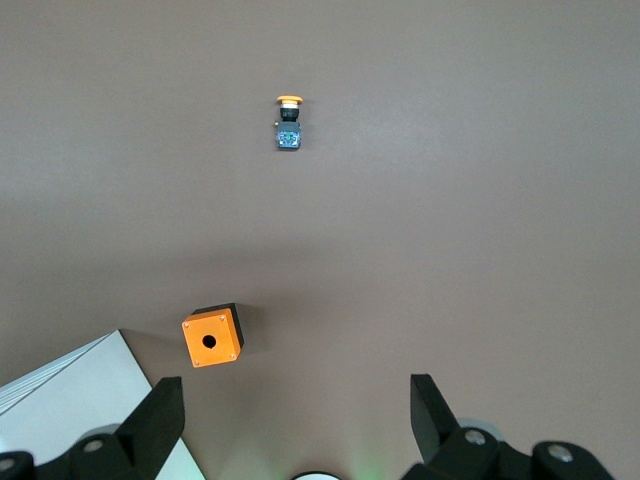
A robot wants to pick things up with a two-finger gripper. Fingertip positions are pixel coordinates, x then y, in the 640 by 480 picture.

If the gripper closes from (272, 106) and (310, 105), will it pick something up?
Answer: Yes

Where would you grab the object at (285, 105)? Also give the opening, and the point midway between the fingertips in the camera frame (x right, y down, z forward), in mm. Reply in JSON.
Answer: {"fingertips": [[273, 123], [307, 124]], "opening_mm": 53, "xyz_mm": [-50, -185, 608]}

